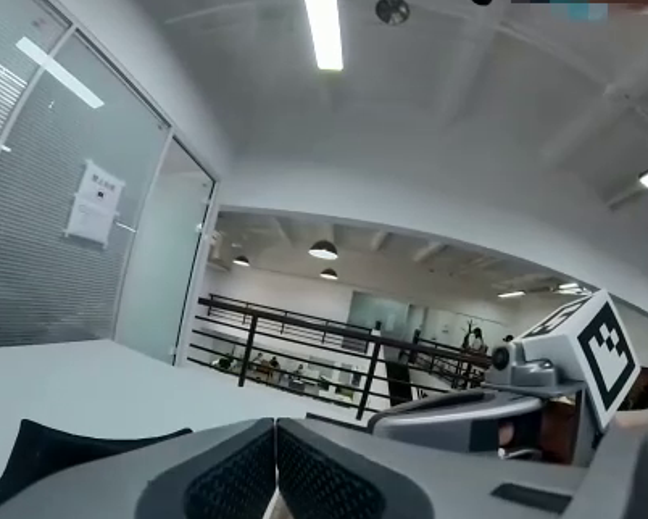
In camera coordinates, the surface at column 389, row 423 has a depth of 11.9 centimetres.
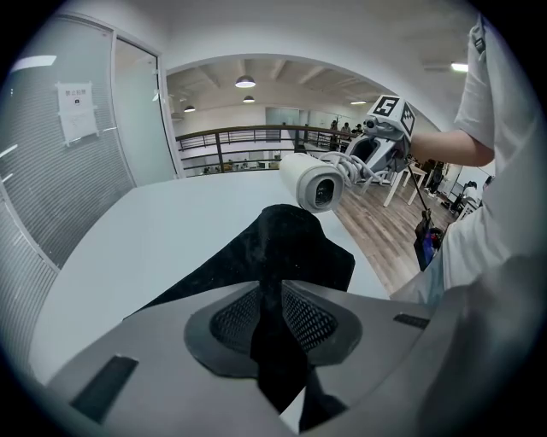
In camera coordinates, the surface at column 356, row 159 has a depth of 20.2 centimetres.
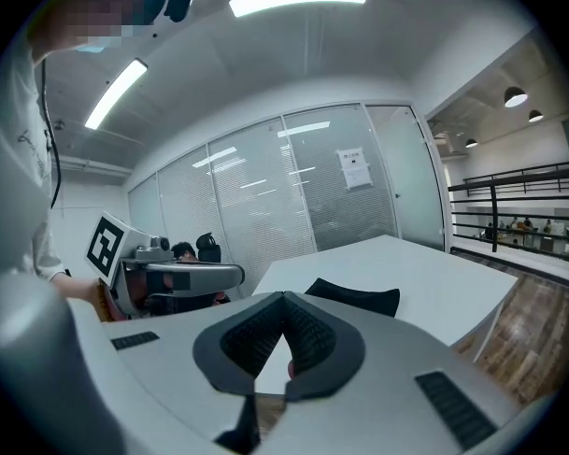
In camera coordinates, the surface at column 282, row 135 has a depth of 145.0 centimetres.
